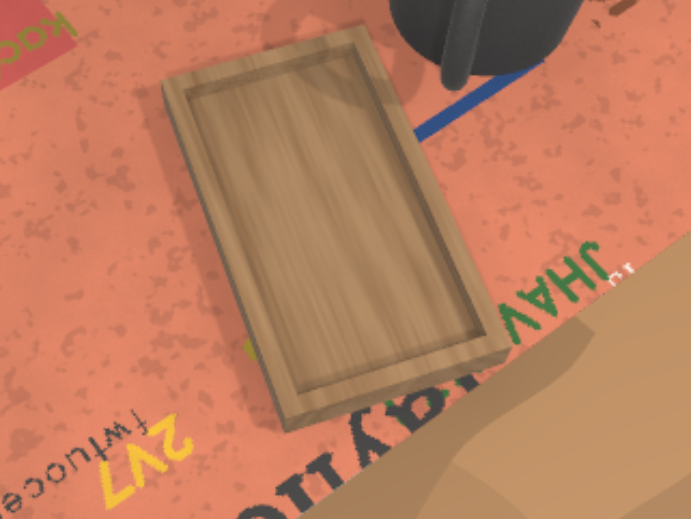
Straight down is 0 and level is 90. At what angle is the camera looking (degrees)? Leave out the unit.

28

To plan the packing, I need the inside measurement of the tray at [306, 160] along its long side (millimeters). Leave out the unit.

128

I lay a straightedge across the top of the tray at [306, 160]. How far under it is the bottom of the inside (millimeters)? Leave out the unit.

8

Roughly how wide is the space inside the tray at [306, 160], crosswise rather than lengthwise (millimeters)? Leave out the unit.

67

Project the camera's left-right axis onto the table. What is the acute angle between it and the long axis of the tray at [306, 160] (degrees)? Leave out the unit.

70

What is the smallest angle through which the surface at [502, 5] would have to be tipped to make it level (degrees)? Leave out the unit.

86

